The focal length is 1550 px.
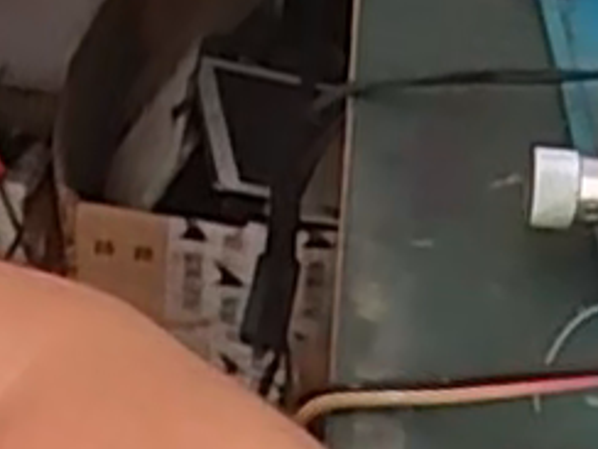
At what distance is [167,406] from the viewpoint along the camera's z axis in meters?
0.279

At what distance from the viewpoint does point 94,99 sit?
1.606 metres

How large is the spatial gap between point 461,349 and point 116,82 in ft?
4.051

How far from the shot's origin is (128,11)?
1.502 m

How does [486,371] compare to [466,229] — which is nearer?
[486,371]

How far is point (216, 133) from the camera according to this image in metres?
1.350

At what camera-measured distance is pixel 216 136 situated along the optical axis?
4.404ft

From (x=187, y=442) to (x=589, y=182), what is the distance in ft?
0.548

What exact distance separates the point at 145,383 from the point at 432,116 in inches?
7.68

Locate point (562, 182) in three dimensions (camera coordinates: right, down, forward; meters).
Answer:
(0.068, -0.011, 0.395)

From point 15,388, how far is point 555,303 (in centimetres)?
16.3

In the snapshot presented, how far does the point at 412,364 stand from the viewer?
370 mm

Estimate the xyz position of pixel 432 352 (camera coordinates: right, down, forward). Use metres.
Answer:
(0.032, 0.031, 0.373)

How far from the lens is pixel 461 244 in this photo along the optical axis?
411 millimetres

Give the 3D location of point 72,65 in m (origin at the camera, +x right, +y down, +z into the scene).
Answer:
(-0.227, -0.161, 1.587)

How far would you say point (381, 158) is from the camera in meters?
0.435

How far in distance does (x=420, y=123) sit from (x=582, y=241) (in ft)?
0.241

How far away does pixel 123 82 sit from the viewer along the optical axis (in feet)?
5.169

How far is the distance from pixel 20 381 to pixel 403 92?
20.7 centimetres
